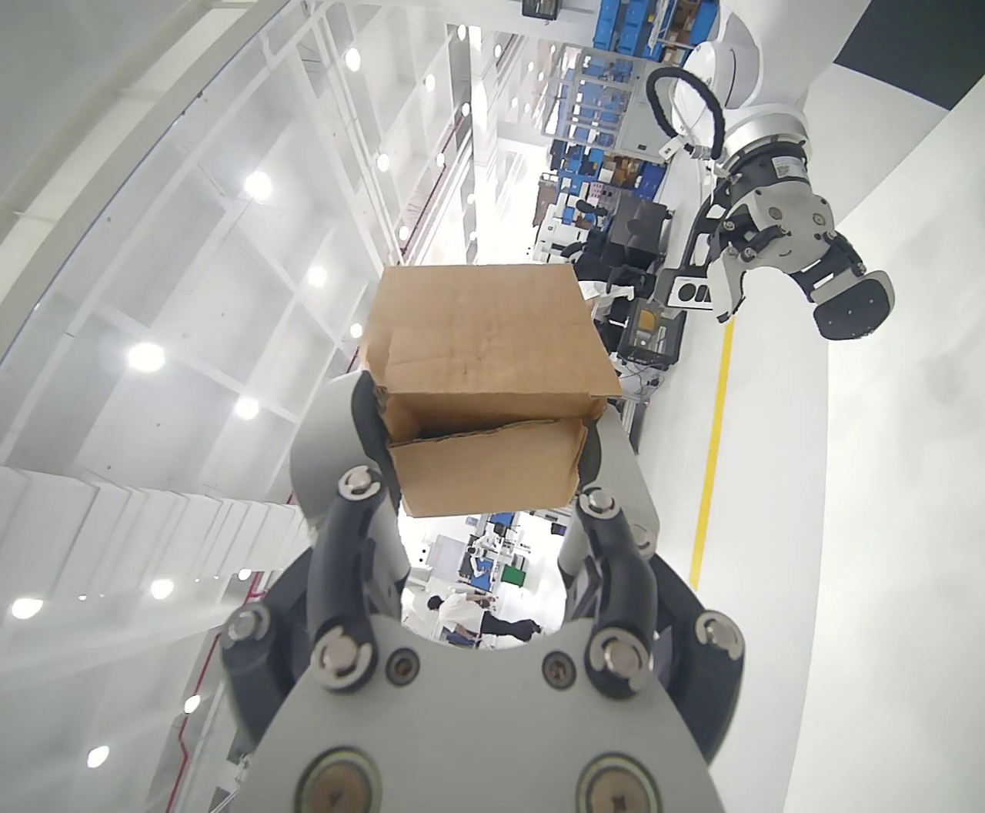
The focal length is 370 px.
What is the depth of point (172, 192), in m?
4.58
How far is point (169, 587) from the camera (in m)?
5.82
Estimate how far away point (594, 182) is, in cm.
633.4
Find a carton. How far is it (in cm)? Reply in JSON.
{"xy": [490, 368], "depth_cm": 11.1}
